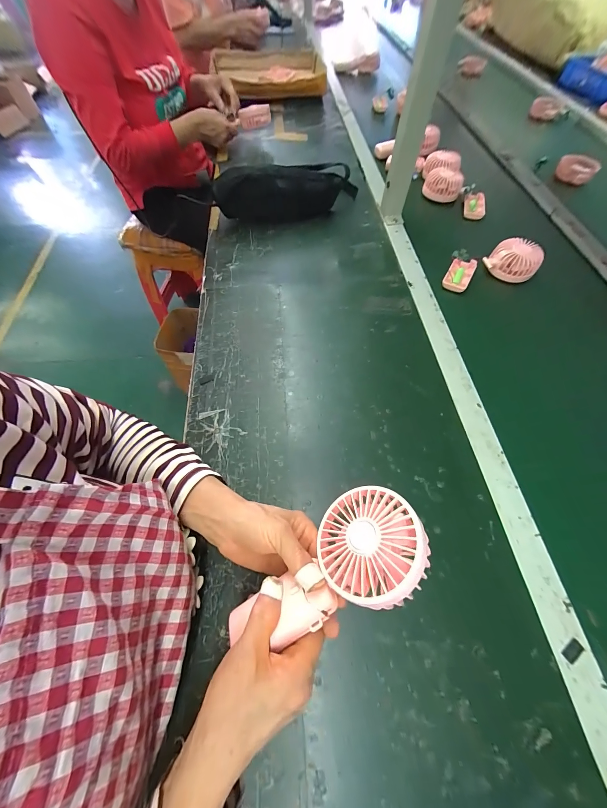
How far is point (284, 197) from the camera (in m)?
0.593
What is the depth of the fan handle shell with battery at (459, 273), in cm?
56.4
